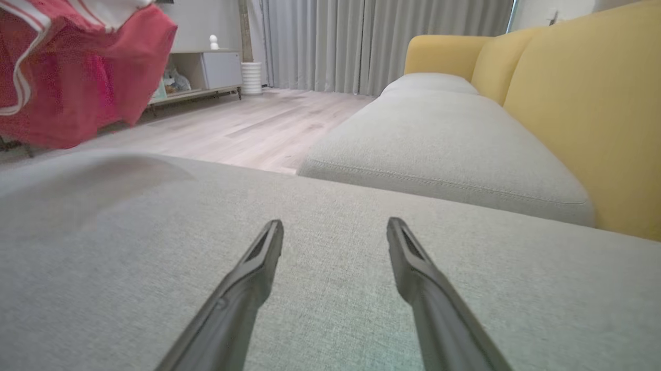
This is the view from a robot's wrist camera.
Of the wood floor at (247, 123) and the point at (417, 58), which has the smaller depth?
wood floor at (247, 123)
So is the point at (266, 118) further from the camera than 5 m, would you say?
no
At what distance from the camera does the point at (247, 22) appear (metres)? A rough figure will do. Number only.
2.99
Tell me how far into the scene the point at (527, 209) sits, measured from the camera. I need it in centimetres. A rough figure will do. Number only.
42
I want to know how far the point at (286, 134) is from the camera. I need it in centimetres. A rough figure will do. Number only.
184
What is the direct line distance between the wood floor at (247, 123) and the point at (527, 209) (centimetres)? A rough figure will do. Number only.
199
